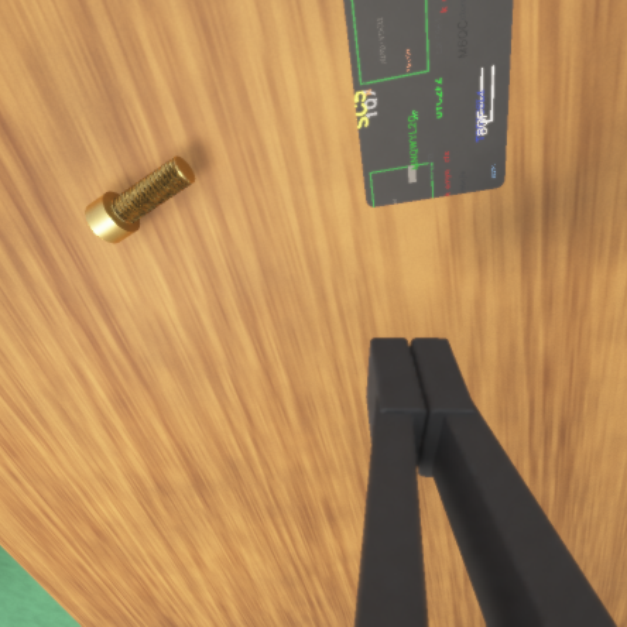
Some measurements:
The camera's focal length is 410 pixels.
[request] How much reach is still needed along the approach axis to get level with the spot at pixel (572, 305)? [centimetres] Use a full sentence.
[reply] Moving straight along its axis, the tool tip reaches the level of the spot at pixel (572, 305) after 6.3 cm.
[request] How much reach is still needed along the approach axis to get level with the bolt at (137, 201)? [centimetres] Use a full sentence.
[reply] Moving straight along its axis, the tool tip reaches the level of the bolt at (137, 201) after 5.3 cm.
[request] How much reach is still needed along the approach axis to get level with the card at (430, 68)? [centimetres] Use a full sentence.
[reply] Moving straight along its axis, the tool tip reaches the level of the card at (430, 68) after 6.8 cm.
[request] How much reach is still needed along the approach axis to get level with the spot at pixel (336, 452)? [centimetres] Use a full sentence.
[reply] Moving straight along its axis, the tool tip reaches the level of the spot at pixel (336, 452) after 5.8 cm.
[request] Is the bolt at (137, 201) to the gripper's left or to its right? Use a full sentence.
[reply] The bolt at (137, 201) lies to the gripper's left.
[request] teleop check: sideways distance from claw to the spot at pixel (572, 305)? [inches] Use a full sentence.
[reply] Measured left/right from the fingertips, the spot at pixel (572, 305) sits 3.4 in right.
